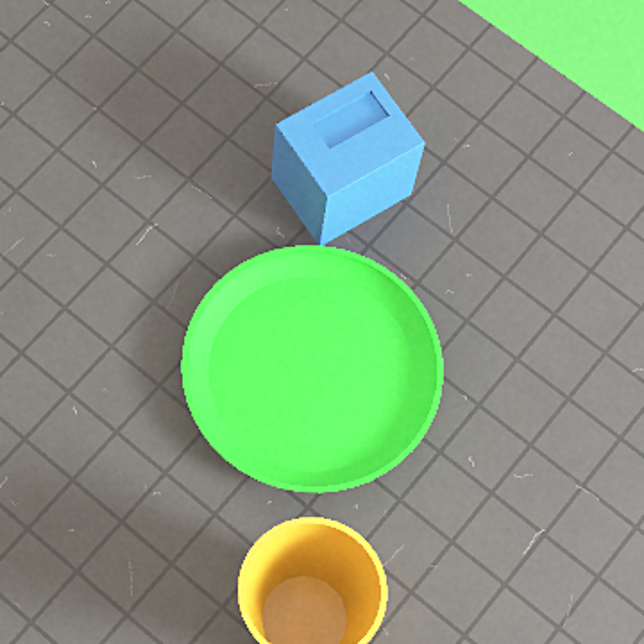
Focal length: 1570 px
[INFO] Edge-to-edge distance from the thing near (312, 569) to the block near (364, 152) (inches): 7.1
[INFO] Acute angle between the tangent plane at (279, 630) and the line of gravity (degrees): 90
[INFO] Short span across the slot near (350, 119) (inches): 0.7
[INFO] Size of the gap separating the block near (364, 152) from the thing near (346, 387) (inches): 0.2
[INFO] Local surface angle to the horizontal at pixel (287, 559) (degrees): 82
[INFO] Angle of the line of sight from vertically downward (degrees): 21
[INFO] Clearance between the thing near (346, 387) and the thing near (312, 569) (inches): 1.5
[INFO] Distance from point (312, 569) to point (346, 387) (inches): 4.3
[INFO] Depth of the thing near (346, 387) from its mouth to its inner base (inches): 0.4
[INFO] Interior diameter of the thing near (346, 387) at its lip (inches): 5.5
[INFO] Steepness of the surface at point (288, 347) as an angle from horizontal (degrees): 0
